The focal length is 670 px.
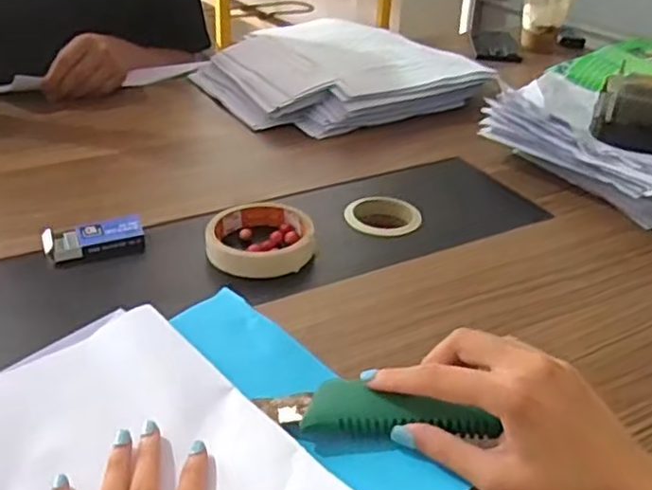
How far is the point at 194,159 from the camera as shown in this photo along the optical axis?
74.6 cm

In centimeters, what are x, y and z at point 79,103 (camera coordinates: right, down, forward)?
(-30.9, -17.6, 83.4)

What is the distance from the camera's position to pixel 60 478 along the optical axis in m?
0.338

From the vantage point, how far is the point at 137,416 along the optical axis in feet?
1.222

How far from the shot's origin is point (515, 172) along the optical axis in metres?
0.700

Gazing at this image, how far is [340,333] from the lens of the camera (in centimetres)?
48.0

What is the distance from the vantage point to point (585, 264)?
0.573 m

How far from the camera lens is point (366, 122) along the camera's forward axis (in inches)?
30.34

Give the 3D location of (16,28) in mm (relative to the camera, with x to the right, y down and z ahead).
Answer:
(-500, -349, 1074)

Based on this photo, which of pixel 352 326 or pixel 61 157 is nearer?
pixel 352 326

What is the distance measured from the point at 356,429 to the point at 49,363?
182mm

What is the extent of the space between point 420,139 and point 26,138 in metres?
0.442

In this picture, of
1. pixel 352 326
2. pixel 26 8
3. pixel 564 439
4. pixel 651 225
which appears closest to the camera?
pixel 564 439

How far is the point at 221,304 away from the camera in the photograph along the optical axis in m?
0.443

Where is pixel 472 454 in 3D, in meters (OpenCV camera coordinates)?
(0.072, 0.103, 0.333)

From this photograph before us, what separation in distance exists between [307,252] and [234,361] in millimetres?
159

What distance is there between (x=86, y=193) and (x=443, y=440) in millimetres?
465

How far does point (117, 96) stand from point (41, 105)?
3.69 inches

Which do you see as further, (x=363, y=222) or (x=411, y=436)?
(x=363, y=222)

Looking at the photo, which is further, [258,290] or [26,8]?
[26,8]

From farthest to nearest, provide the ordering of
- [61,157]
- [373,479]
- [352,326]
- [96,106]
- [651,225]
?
[96,106], [61,157], [651,225], [352,326], [373,479]

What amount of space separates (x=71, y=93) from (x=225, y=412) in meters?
0.579

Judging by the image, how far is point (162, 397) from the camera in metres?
0.383
